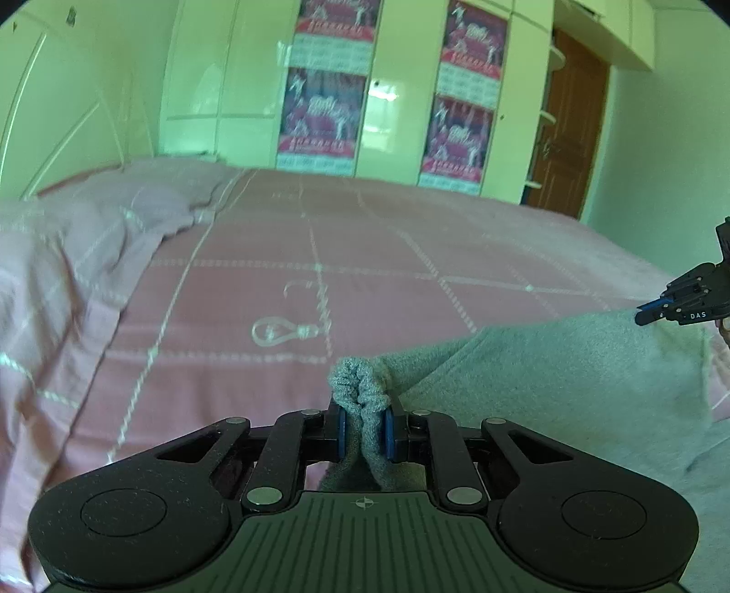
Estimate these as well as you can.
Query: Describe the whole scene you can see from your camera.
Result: My black gripper is holding a bunched-up part of a grey-green cloth above a large surface covered in pinkish patterned fabric. Another black gripper holds the cloth at the right edge of the view. Behind are pale glossy cabinets with posters on them, and a brown wooden door.
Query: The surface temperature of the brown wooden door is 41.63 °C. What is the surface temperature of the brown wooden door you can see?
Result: The brown wooden door's surface temperature is 41.63 °C.
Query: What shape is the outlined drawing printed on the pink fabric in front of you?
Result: A light bulb
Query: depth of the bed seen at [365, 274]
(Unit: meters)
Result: Roughly 0.407 m
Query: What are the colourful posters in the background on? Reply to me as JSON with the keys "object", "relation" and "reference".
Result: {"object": "posters", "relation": "on", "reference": "pale cabinet doors"}
